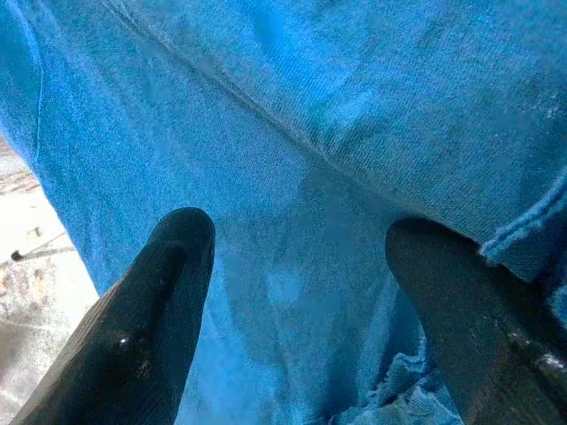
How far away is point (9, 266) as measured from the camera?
101.8 centimetres

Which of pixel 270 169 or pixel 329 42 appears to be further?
pixel 270 169

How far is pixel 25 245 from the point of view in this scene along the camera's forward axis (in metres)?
1.078

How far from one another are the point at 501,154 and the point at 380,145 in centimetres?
2.3

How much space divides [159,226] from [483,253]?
0.233ft

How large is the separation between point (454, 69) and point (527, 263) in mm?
39

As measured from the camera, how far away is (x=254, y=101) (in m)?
0.096

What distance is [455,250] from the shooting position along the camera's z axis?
2.83 inches

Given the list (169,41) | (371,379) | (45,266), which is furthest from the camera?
(45,266)

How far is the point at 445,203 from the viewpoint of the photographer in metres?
0.076

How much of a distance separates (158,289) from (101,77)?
0.305 ft

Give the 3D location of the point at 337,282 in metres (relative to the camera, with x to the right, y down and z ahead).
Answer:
(0.017, 0.024, 0.123)

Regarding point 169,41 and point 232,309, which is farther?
point 232,309

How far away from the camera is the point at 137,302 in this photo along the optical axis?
0.200ft

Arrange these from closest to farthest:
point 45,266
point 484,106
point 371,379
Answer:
point 484,106 < point 371,379 < point 45,266

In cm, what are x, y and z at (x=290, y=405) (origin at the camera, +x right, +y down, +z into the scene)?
(0.1, 8.1, 15.0)

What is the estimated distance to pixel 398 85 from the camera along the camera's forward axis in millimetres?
72

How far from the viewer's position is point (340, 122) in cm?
7.7

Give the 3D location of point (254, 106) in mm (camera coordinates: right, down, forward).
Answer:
(-9, -29, 100)

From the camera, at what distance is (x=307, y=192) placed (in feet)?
0.363

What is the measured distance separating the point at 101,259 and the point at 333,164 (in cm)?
11.1

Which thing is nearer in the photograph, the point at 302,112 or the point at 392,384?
the point at 302,112

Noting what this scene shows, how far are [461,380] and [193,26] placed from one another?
10.1cm
